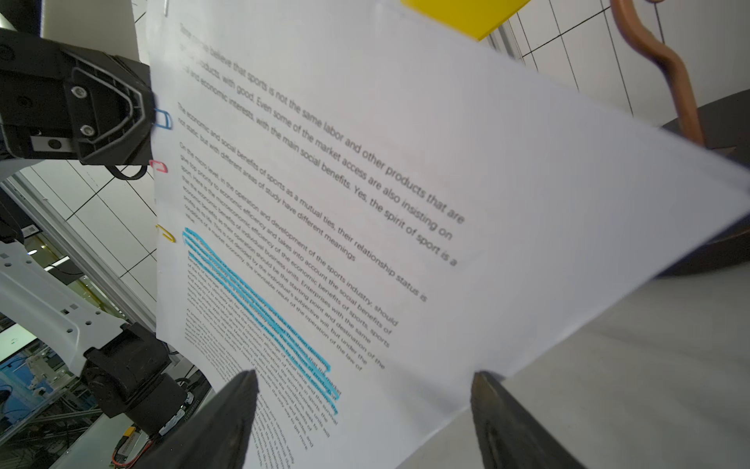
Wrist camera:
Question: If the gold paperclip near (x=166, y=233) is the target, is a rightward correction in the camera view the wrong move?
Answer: yes

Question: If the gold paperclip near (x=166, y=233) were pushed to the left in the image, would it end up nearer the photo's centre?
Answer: no

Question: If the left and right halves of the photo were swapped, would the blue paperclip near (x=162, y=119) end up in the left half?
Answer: no

